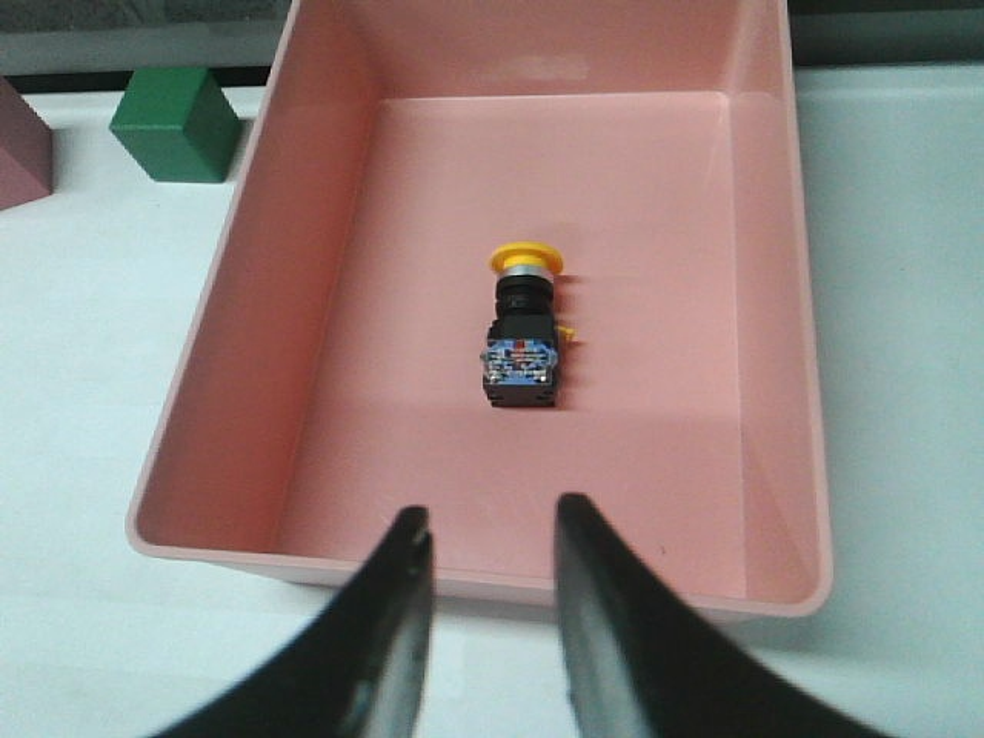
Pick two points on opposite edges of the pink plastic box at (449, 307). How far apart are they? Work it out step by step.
True size ≈ 23.4 cm
Edge pixels: (200, 307), (809, 307)
Apparent size = 809 - 200 = 609 px
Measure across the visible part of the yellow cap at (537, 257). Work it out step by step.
True size ≈ 3.5 cm
Edge pixels: (493, 255), (562, 259)
Apparent size = sqrt((562 - 493)^2 + (259 - 255)^2) = 69 px
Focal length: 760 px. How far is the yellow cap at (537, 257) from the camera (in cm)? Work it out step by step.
Depth = focal length * true size / apparent size = 760 * 3.5 / 69 = 38.6 cm
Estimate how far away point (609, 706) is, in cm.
6.4
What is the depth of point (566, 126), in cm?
45.4
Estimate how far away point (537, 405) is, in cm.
36.9
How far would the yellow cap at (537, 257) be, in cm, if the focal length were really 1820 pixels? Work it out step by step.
Depth = focal length * true size / apparent size = 1820 * 3.5 / 69 = 92.3 cm
